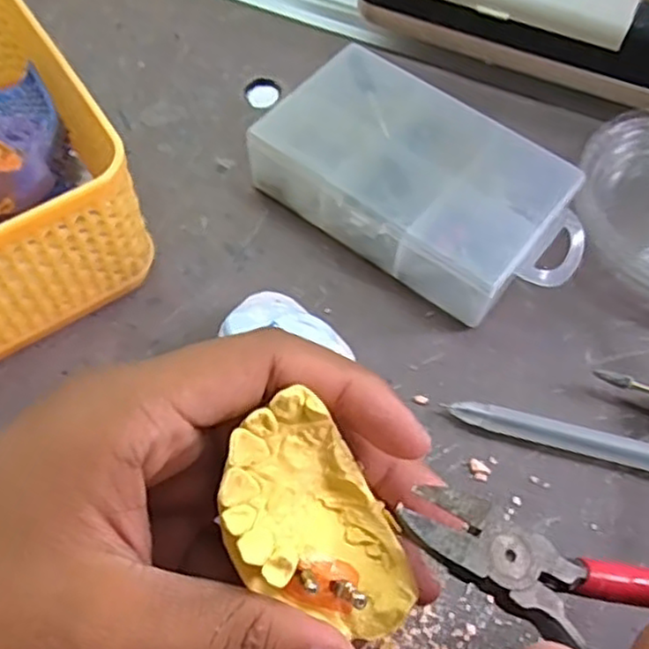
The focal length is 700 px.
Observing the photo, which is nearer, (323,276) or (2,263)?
(2,263)

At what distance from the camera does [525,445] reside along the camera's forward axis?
253mm

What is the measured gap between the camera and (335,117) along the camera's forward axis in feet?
0.93

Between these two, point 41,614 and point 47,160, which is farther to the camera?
point 47,160

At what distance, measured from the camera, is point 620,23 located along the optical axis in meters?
0.29

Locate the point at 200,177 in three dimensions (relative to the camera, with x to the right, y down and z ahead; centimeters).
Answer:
(-5.5, -6.5, 31.0)

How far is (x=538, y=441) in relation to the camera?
249 millimetres

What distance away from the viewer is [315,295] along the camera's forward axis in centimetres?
28.1

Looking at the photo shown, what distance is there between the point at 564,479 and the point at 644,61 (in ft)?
0.59

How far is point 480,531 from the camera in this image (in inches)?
6.54

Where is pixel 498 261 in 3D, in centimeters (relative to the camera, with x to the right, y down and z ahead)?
(6.3, -2.3, 25.6)

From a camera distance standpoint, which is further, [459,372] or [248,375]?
[459,372]

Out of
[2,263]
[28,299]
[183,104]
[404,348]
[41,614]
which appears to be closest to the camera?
[41,614]

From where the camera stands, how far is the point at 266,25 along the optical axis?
1.176ft

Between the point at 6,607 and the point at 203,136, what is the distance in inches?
9.03

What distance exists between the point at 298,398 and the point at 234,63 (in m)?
0.23

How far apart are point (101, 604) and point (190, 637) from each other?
0.02 meters

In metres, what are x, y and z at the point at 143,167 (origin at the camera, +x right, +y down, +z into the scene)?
(-0.080, -0.069, 0.312)

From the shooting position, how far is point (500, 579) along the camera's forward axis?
160mm

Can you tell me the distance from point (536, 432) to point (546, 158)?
0.11 m

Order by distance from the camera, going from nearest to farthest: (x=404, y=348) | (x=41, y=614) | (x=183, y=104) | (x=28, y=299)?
(x=41, y=614), (x=28, y=299), (x=404, y=348), (x=183, y=104)

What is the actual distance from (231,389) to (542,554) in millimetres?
84

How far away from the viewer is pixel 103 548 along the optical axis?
0.499 ft
